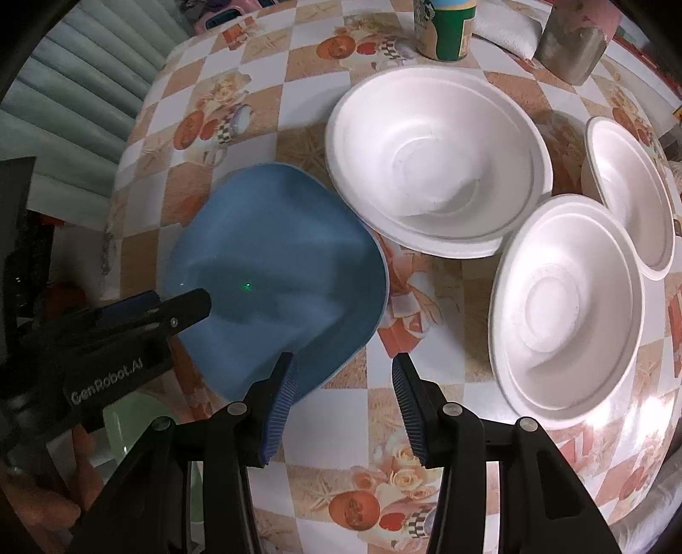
Check whether the distance from the camera to point (342,236) exceeds 0.07 m.
1: Yes 2: No
Answer: 1
Work out how far point (310,133) is from the camera's viewpoint.
1: 0.177 m 2: 0.104 m
Answer: 1
Compute the depth of point (215,204) in camera coordinates.
1: 0.161 m 2: 0.282 m
Answer: 1
If I'm looking through this camera, how far away is point (302,173)?
1: 0.295 m 2: 0.147 m 3: 0.036 m 4: 0.073 m
Answer: 2
